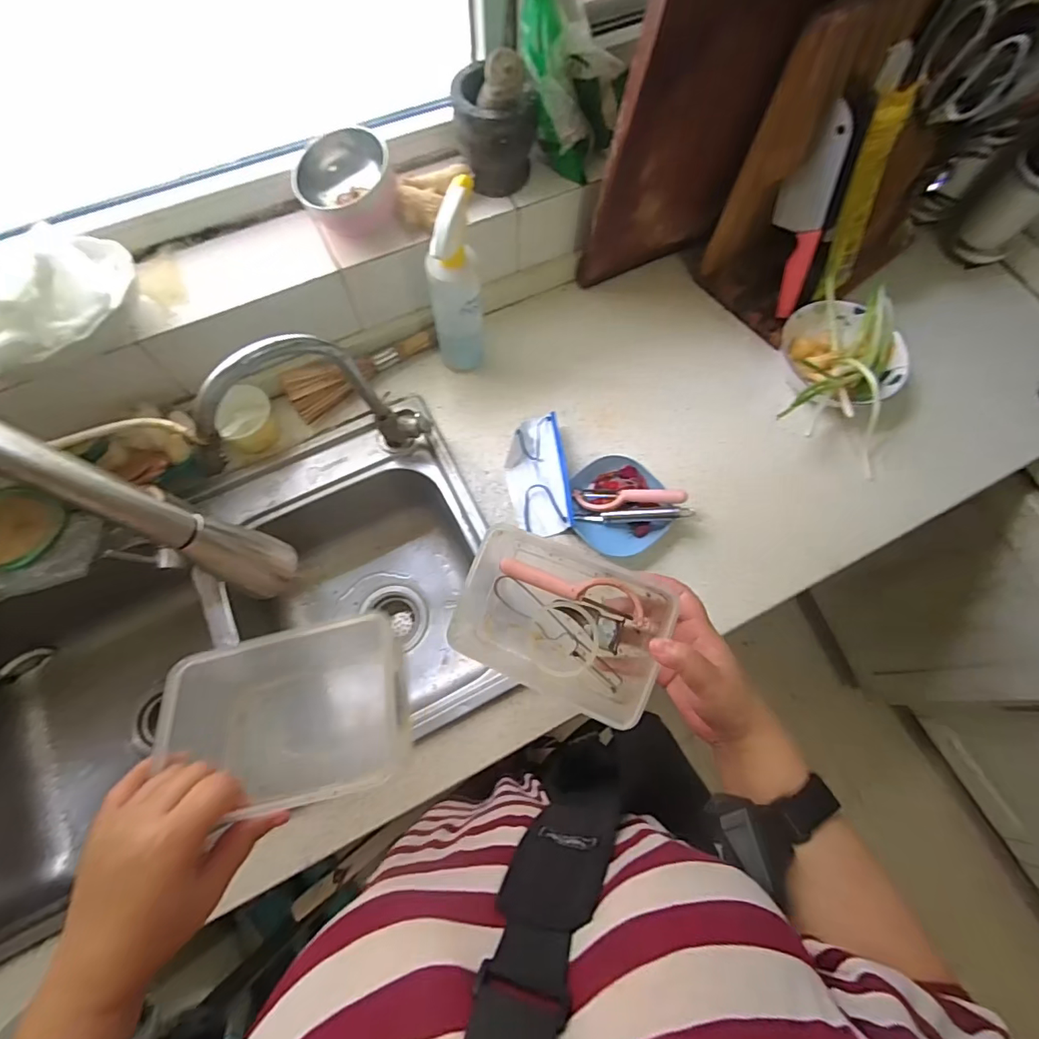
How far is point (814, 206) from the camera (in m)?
0.692
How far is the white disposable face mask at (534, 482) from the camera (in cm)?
68.9
